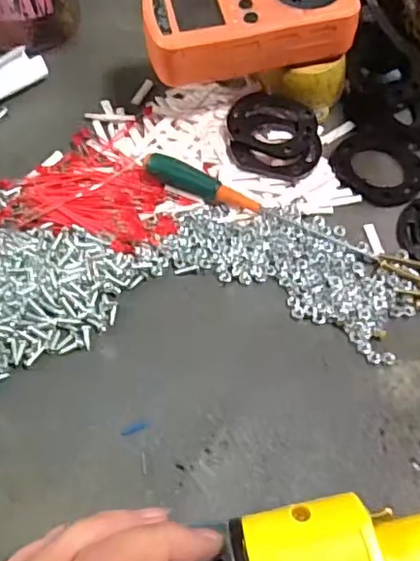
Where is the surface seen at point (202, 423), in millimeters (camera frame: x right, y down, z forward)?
(-4, 71, 283)

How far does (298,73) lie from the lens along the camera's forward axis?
1.203 feet

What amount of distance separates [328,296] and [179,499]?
0.434ft

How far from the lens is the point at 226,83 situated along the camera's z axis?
1.330 feet

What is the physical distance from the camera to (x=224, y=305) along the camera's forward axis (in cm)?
31.9

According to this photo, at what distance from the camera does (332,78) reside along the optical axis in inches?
14.64

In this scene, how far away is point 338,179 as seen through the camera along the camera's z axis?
355 millimetres

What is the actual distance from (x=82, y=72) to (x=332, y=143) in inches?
7.68

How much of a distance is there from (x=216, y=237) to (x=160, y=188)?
0.159ft

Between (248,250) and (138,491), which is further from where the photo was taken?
(248,250)

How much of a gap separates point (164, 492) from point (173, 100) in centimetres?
26.6

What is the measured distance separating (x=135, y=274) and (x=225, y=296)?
0.05 m

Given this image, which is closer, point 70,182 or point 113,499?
point 113,499

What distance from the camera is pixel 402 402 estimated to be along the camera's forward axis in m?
0.28

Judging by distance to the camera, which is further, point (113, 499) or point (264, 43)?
point (264, 43)

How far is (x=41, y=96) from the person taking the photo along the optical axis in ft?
1.34

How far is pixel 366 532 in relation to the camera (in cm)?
21.1

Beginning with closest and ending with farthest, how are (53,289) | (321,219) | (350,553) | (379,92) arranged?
(350,553) → (53,289) → (321,219) → (379,92)

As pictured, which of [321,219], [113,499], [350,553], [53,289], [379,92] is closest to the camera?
[350,553]

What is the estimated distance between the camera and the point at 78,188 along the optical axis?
1.138ft

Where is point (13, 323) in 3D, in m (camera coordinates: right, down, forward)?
(-0.106, 0.023, 0.301)

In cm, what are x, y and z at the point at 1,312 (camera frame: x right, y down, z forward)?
(-11.3, 1.7, 30.3)

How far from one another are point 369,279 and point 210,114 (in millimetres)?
155
